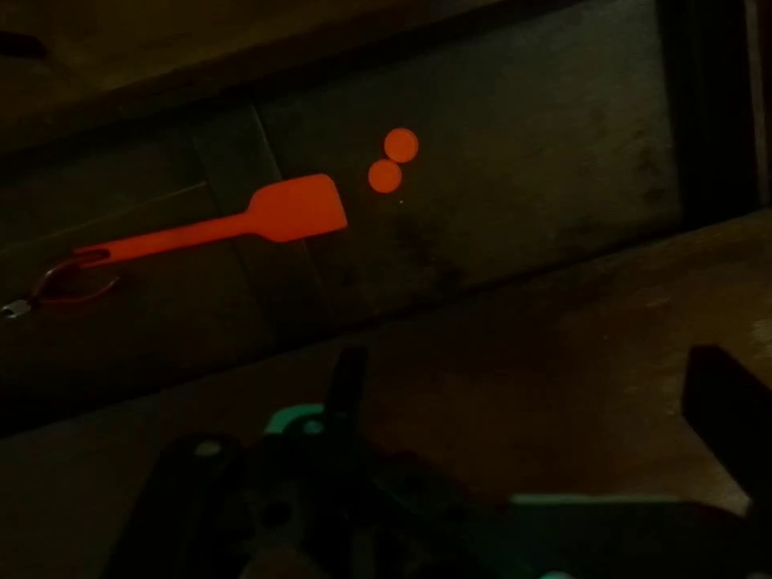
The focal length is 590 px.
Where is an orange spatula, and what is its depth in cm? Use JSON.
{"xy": [293, 211], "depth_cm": 57.5}
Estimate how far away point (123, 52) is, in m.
0.526
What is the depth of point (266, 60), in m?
0.442
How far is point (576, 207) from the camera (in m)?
0.593
